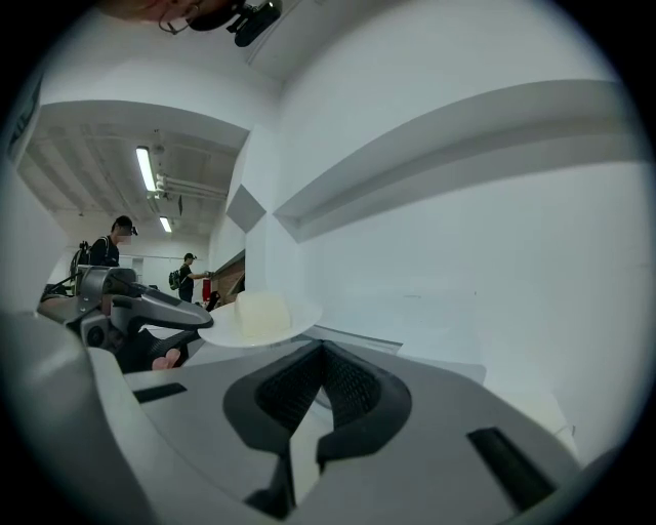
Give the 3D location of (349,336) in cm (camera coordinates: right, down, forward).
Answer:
(3.5, 12.1, 23.6)

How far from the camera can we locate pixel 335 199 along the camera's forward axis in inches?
26.55

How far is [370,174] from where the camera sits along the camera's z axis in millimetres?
521

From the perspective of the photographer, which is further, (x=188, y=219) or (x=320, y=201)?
(x=188, y=219)

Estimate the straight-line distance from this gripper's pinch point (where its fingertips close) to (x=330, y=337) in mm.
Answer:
179

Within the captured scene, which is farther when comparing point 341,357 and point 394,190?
point 394,190

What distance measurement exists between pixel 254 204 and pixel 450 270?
0.908 m

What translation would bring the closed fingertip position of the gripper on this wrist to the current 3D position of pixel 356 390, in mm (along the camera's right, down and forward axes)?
(23, 16, -37)

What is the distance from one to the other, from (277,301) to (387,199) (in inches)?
19.77

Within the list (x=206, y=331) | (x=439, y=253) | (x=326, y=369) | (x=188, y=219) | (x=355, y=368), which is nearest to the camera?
(x=355, y=368)

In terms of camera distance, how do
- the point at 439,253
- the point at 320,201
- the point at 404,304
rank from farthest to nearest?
the point at 320,201 → the point at 404,304 → the point at 439,253

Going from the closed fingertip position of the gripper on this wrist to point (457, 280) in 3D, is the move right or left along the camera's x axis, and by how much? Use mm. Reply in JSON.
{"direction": "right", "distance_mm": 350}

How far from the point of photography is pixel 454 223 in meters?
0.346

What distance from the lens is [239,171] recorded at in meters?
0.788

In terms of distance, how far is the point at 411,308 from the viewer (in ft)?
1.376

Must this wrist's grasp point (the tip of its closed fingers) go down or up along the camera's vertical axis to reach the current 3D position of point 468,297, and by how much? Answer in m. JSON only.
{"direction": "down", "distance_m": 0.038}

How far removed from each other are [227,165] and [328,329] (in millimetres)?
3205

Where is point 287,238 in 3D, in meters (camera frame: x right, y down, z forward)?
(-0.221, -0.134, 0.838)

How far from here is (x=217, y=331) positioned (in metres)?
0.135

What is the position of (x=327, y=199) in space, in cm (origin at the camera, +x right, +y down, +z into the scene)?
(0.1, -29.3, 68.8)

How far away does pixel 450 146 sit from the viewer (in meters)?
0.333

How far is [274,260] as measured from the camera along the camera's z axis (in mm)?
770

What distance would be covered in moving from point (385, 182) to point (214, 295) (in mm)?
3520

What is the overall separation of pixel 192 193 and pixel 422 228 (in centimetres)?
365.4

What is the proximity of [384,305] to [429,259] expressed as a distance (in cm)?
20.0

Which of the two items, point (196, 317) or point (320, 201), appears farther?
point (320, 201)

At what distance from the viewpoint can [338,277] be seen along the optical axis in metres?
0.635
